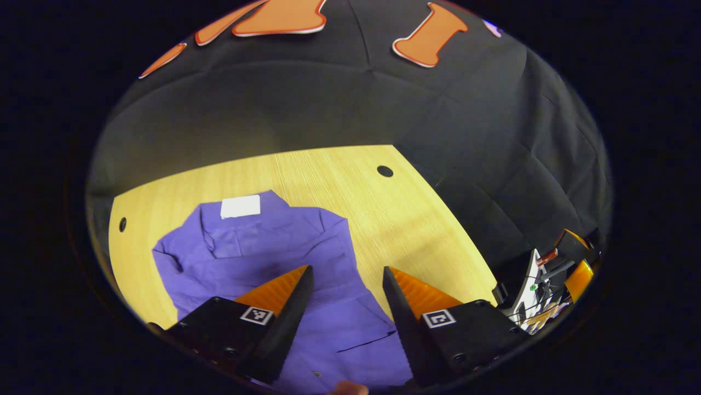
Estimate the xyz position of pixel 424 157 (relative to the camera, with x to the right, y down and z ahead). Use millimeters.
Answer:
(328, -220, 706)

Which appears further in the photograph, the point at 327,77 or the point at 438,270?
the point at 438,270

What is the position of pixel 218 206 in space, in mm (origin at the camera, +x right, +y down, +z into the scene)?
(-290, 12, 308)

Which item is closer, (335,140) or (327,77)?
(327,77)

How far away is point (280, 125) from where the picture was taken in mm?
369

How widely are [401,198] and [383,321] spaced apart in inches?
13.97

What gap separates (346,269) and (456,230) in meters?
0.36

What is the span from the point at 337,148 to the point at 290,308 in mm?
546

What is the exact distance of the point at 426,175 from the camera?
0.79 metres

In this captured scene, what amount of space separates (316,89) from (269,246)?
37.1 centimetres

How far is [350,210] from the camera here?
0.40m

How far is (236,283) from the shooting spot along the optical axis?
21.4cm

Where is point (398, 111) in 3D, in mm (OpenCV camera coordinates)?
(142, -297, 440)

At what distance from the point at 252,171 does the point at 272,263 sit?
11.09 inches

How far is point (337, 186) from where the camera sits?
0.44m

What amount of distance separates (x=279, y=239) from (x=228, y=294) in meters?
0.16

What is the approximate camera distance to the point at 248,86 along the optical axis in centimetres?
22.3

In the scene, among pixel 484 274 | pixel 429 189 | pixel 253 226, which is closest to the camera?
pixel 253 226

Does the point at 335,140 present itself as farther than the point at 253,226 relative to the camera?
Yes

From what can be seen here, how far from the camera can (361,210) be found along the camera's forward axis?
16.14 inches

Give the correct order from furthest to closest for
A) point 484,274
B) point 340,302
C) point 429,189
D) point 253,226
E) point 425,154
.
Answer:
point 425,154 > point 429,189 > point 484,274 > point 253,226 > point 340,302

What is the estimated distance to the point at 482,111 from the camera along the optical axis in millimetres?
349

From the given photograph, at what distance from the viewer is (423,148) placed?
0.67 metres
